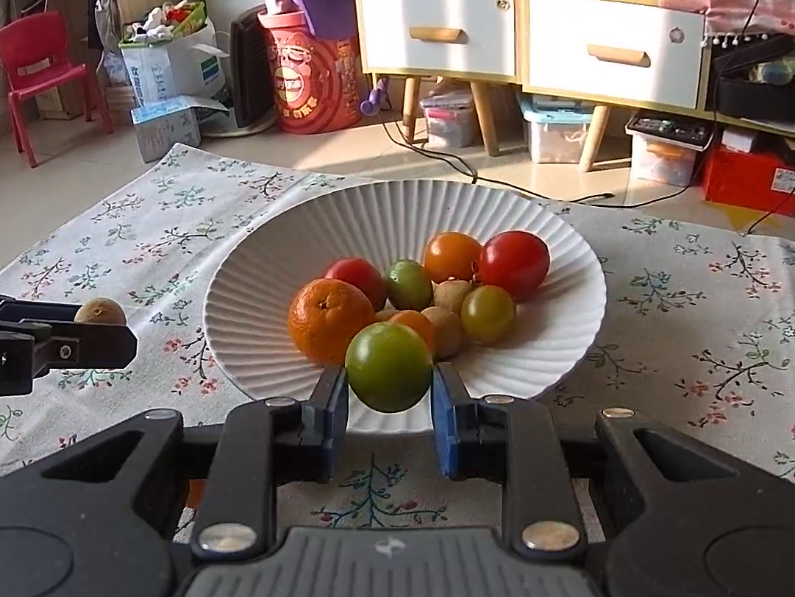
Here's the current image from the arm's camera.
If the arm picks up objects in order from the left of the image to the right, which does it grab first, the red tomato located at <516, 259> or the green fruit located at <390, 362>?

the green fruit

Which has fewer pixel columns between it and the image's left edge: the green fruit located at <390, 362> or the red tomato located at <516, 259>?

the green fruit

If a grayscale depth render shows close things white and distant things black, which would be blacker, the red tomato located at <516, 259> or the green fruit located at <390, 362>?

the red tomato

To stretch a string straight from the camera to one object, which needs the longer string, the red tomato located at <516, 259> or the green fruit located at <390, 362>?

the red tomato

